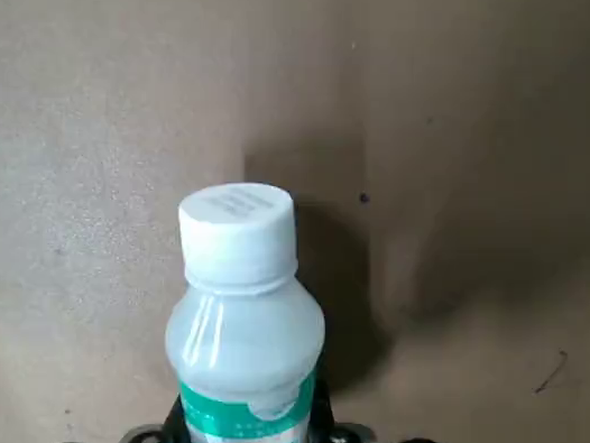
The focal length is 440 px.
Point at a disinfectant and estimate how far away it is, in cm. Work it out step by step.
Location: (247, 328)
Endpoints: (166, 348), (321, 348)
Apparent size = 321 - 166 = 155 px
Real size ≈ 4.1 cm
Distance = focal length * real size / apparent size = 440 * 4.1 / 155 = 11.6 cm
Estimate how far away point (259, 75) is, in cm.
11.6
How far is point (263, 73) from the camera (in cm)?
11.6
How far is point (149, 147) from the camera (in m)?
0.128
